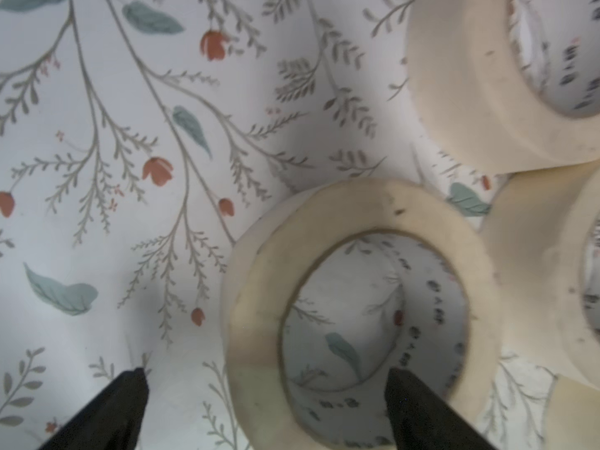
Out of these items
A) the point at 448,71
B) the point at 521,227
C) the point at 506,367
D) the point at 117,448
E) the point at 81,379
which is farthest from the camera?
the point at 506,367

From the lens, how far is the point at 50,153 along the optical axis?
96 mm

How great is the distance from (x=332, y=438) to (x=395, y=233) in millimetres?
75

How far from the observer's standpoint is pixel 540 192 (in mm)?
155

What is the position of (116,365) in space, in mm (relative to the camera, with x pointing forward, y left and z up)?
(106, 77, -55)

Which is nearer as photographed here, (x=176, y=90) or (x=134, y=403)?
(x=134, y=403)

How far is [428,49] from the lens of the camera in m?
0.14

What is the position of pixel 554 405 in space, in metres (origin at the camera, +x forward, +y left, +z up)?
(0.192, -0.152, -0.103)

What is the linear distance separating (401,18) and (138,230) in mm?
160

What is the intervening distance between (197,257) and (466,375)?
11.9cm

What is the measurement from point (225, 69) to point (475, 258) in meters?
0.13

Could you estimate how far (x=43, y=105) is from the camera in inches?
3.72

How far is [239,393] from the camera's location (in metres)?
0.09

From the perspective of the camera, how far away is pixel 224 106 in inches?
4.70

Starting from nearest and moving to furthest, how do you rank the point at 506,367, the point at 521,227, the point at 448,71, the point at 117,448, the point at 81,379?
the point at 117,448 < the point at 81,379 < the point at 448,71 < the point at 521,227 < the point at 506,367

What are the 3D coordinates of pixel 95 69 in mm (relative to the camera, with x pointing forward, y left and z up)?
(101, 82, 58)

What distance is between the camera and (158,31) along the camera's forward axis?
0.357 feet

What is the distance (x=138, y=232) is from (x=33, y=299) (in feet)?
0.15

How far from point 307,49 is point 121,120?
8.8 cm

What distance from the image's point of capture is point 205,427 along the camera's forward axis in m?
0.12

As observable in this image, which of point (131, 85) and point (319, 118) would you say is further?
point (319, 118)

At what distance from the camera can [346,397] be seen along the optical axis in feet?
0.45
